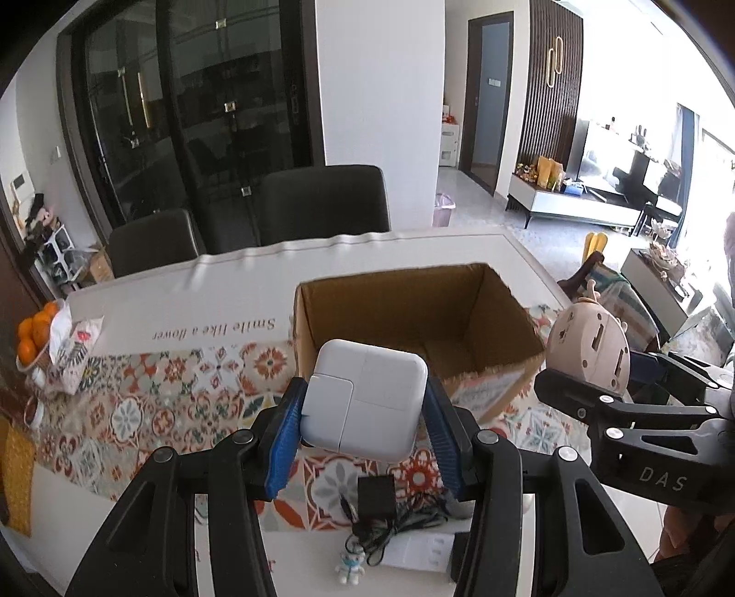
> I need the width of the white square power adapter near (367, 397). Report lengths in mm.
42 mm
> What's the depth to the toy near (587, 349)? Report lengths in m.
0.112 m
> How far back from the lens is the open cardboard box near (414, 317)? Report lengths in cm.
36.5 cm
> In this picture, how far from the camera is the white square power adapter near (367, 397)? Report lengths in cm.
9.9 cm
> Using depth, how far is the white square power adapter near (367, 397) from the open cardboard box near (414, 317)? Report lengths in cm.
27.5 cm
